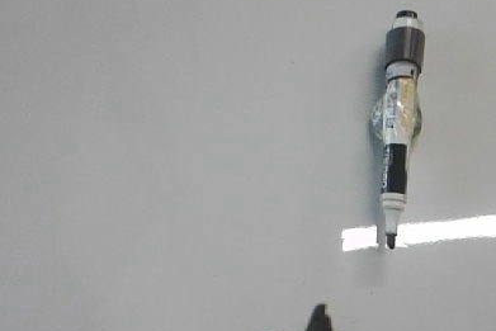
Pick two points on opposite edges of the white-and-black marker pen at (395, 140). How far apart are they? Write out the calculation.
Real size ≈ 13.3 cm
Endpoints: (391, 247), (401, 12)
Apparent size = sqrt((401 - 391)^2 + (247 - 12)^2) = 235 px
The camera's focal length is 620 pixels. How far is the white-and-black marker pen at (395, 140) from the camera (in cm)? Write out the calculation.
Depth = focal length * real size / apparent size = 620 * 13.3 / 235 = 35.1 cm
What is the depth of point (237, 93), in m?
0.377
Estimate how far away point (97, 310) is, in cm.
36.7
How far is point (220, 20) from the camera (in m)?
0.382
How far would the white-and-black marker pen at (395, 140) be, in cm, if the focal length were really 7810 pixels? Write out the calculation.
Depth = focal length * real size / apparent size = 7810 * 13.3 / 235 = 442.0 cm
